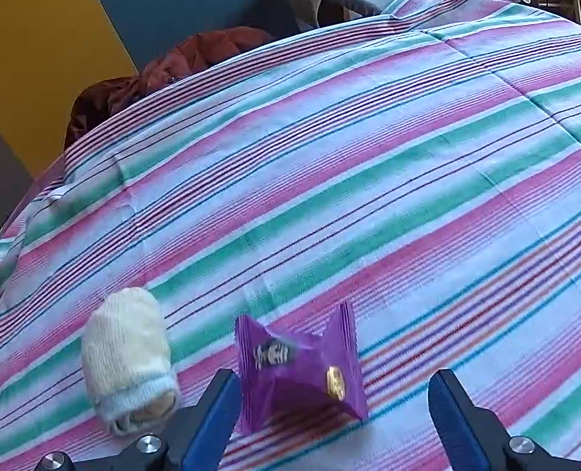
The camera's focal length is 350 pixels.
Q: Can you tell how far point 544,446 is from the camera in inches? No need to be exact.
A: About 4 inches
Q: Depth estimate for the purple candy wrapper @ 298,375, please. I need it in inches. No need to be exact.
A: About 5 inches
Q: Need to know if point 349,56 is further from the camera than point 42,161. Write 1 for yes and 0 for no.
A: 0
